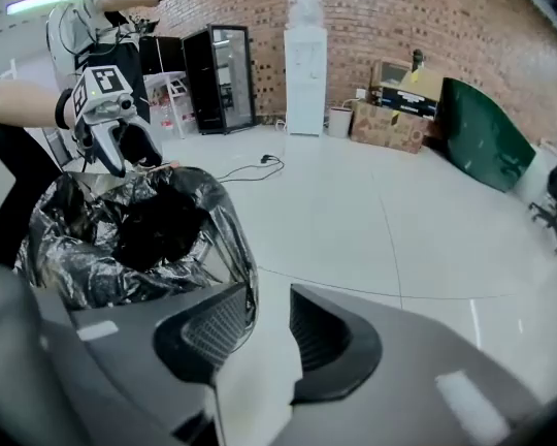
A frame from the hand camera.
[INFO] pixel column 304, row 330 observed depth: 3.7 inches
[INFO] pixel column 367, row 246 range from camera: 18.5 inches
[INFO] nearest to cam (pixel column 241, row 75|pixel column 295, row 309): Pixel column 295, row 309
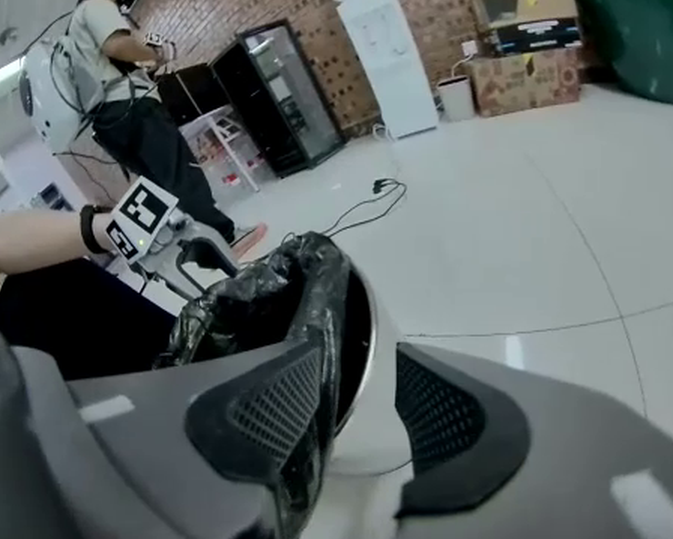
[INFO] pixel column 251, row 95 observed depth: 51.2 inches
[INFO] pixel column 559, row 264 range from camera: 14.1 inches
[INFO] nearest to cam (pixel column 352, row 242|pixel column 379, row 289): Pixel column 379, row 289
